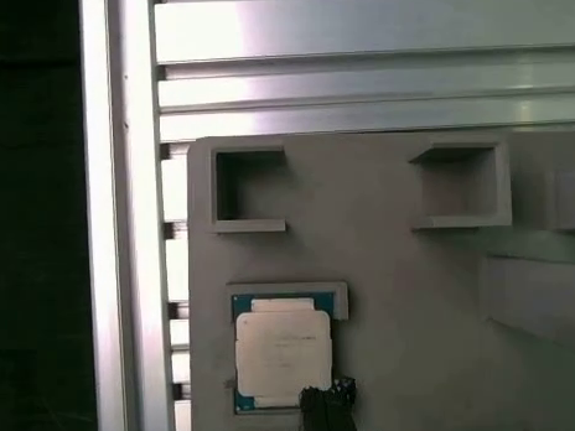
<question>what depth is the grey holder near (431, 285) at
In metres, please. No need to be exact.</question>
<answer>About 0.24 m.</answer>
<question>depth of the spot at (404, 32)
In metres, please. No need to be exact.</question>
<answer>I'd say 0.25 m.</answer>
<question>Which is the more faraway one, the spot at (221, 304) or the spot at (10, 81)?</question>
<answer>The spot at (10, 81) is deeper.</answer>
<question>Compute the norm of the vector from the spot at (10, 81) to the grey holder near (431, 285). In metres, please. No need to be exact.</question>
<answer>It's about 1.13 m.</answer>
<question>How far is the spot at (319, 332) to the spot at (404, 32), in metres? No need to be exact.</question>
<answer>Somewhere around 0.16 m.</answer>
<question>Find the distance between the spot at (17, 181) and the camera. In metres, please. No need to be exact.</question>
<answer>It's roughly 1.07 m from the lens.</answer>
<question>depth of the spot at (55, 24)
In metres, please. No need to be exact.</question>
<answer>Roughly 1.08 m.</answer>
